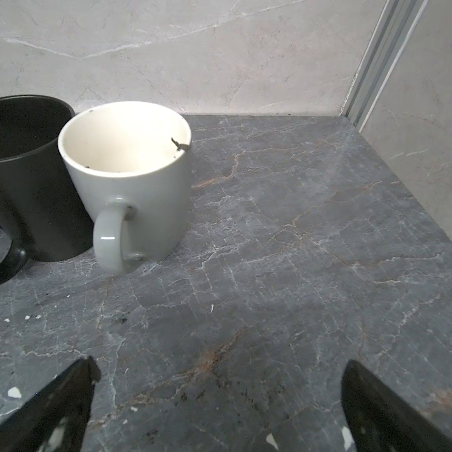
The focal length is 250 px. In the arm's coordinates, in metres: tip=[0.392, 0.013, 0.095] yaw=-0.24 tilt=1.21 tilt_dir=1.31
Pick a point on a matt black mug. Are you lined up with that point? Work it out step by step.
Matt black mug: pixel (16, 168)
Where the gripper would land, going straight down: (205, 413)
Offset right in the picture ~ -0.121 m
Offset up in the picture ~ 0.101 m
Picture right, in the arm's axes = (cos(yaw), sin(yaw)) = (cos(-0.24), sin(-0.24)) = (0.971, -0.238)
Picture up, in the arm's axes = (-sin(yaw), cos(yaw)) = (0.238, 0.971)
Move = offset right * picture right + offset up * picture up = -0.121 * (0.971, -0.238) + 0.101 * (0.238, 0.971) = (-0.093, 0.127) m
Target = tip + move = (0.392, 0.013) + (-0.093, 0.127) = (0.299, 0.140) m
Distance to move = sqrt((-0.093)**2 + 0.127**2) = 0.157 m
Lined up (within 0.02 m)? 0.157 >= 0.02, so no
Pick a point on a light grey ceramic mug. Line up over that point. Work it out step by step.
Light grey ceramic mug: pixel (130, 176)
Where the gripper would land, going straight down: (205, 413)
Offset right in the picture ~ -0.048 m
Offset up in the picture ~ 0.086 m
Picture right, in the arm's axes = (cos(yaw), sin(yaw)) = (cos(-0.24), sin(-0.24)) = (0.971, -0.238)
Picture up, in the arm's axes = (-sin(yaw), cos(yaw)) = (0.238, 0.971)
Move = offset right * picture right + offset up * picture up = -0.048 * (0.971, -0.238) + 0.086 * (0.238, 0.971) = (-0.026, 0.095) m
Target = tip + move = (0.392, 0.013) + (-0.026, 0.095) = (0.366, 0.108) m
Distance to move = sqrt((-0.026)**2 + 0.095**2) = 0.098 m
Lined up already (within 0.02 m)? 0.098 >= 0.02, so no
